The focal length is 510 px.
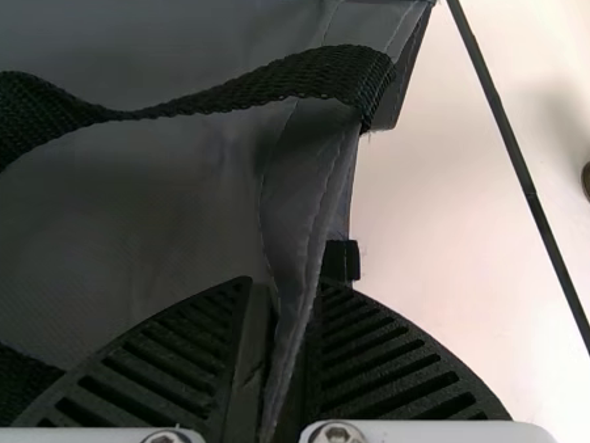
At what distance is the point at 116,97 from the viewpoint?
0.321m

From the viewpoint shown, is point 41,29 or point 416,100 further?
point 416,100

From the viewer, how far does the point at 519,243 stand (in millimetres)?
496

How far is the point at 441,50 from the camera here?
520 mm

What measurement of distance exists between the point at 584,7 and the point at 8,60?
663mm

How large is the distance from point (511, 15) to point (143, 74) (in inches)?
17.69

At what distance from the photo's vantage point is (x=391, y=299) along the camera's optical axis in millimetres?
420

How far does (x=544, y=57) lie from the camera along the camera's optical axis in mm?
588

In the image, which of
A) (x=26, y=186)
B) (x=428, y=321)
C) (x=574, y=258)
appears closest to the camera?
(x=26, y=186)

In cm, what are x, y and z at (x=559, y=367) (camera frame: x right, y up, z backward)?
(25.5, -14.1, -47.5)

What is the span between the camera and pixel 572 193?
21.57 inches

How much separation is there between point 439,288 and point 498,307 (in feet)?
0.228

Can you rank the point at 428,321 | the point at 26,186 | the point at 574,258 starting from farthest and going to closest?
the point at 574,258
the point at 428,321
the point at 26,186

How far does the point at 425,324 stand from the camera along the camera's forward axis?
42.7 centimetres

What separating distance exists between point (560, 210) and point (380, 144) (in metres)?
0.227

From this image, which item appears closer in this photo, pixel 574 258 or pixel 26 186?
pixel 26 186

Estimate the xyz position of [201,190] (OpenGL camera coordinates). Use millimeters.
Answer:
(-58, 19, -325)

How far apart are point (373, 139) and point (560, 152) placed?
24.8 centimetres

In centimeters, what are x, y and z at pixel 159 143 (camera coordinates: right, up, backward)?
(-8.3, 4.8, -32.1)

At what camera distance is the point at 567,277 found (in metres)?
0.511

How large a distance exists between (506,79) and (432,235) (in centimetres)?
22.0

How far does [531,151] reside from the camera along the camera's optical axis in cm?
53.8

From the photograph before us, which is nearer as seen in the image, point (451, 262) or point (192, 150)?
point (192, 150)
